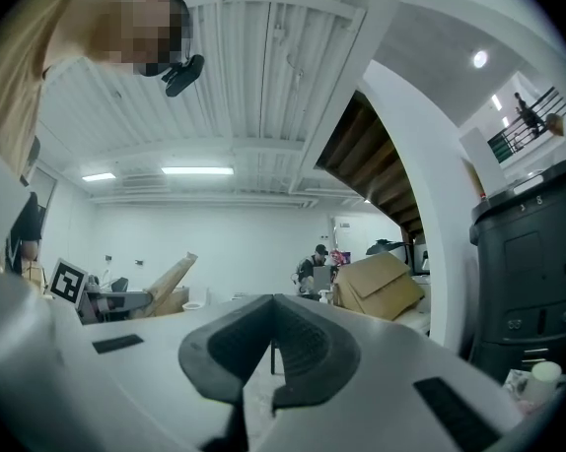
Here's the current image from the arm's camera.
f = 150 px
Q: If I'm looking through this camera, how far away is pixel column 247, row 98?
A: roughly 1.38m
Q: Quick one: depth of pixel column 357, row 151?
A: roughly 1.83m
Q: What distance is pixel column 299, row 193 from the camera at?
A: roughly 3.06m
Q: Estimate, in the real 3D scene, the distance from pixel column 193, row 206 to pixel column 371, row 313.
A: roughly 3.84m
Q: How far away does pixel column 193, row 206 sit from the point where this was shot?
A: roughly 3.28m
